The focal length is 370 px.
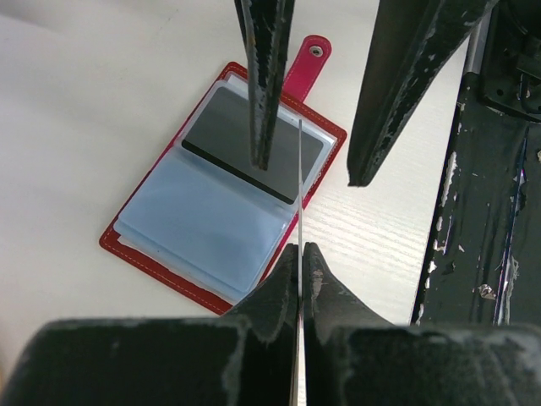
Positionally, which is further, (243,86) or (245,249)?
(243,86)

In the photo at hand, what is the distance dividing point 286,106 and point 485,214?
0.579ft

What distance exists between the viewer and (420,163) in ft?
0.910

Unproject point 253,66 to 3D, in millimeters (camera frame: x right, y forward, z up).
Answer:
(-4, 83, 31)

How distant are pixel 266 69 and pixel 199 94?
0.201 metres

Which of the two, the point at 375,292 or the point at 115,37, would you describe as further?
the point at 115,37

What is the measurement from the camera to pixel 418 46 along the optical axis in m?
0.076

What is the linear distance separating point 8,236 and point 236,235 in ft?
0.460

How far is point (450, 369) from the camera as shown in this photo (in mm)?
29

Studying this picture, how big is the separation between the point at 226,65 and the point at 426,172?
0.173 metres

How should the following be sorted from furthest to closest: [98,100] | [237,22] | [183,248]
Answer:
1. [237,22]
2. [98,100]
3. [183,248]

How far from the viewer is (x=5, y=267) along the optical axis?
0.238 metres

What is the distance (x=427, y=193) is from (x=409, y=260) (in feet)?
0.179

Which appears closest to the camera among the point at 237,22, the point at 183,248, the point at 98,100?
the point at 183,248

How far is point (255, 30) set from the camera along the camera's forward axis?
0.255 ft

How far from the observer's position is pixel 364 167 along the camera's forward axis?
0.101m

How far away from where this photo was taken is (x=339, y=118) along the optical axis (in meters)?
0.278

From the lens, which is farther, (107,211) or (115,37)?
(115,37)

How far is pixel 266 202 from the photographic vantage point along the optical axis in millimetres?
251

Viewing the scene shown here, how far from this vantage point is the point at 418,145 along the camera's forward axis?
28.0 cm

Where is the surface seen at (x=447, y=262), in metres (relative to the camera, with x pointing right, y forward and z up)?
(0.134, 0.263, -0.045)

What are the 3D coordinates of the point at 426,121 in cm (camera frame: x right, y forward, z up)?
(12.7, 28.5, 6.6)

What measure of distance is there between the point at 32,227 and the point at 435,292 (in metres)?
0.276
